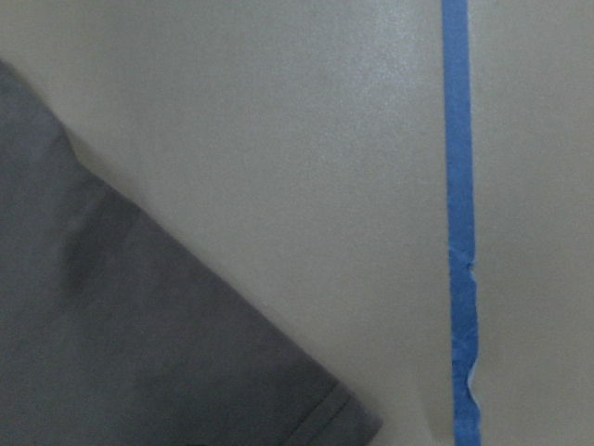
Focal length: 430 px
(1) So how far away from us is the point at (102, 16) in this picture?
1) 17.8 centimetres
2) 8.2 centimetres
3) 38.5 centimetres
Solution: 1
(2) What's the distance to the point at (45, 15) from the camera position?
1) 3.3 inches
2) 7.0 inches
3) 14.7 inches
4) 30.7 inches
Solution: 2
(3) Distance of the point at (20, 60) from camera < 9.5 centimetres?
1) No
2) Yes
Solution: 1
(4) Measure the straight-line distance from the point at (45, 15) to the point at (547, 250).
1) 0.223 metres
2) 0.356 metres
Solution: 1
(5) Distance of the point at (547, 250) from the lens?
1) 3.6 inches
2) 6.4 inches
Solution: 2
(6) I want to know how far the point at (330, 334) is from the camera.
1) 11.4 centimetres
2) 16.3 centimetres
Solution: 2
